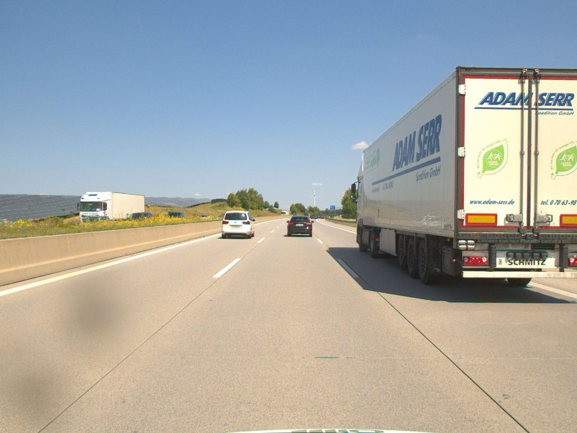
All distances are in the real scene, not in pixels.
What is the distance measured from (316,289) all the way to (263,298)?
1.68 m

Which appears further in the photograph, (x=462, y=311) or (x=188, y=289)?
(x=188, y=289)

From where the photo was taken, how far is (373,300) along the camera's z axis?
10.5 metres

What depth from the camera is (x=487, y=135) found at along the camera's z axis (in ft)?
29.9

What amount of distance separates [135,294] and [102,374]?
5.59 m

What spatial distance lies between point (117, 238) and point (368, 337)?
15130 mm

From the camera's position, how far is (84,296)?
35.6ft

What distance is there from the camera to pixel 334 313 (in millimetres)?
9021

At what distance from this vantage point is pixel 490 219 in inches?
360

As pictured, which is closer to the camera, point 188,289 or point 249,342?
point 249,342

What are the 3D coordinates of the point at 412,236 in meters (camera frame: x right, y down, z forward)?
(3.13, 0.48, 14.60)

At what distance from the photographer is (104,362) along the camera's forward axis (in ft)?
20.0

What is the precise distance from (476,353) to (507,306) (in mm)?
3417

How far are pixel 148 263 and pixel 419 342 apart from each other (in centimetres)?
1255

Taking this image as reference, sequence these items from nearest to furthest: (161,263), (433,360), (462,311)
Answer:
(433,360) < (462,311) < (161,263)

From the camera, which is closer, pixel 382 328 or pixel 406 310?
pixel 382 328

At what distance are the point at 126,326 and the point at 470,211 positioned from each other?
5.60 meters

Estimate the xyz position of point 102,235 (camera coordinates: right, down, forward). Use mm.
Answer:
(-6055, 592, 19175)

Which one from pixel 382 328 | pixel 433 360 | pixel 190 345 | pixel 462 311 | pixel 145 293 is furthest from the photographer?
pixel 145 293

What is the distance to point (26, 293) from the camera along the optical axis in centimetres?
1114

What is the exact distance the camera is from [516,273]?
35.9 ft

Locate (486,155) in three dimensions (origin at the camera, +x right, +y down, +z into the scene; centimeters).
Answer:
(314, -93, 915)

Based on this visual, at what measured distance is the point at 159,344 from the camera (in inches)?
273
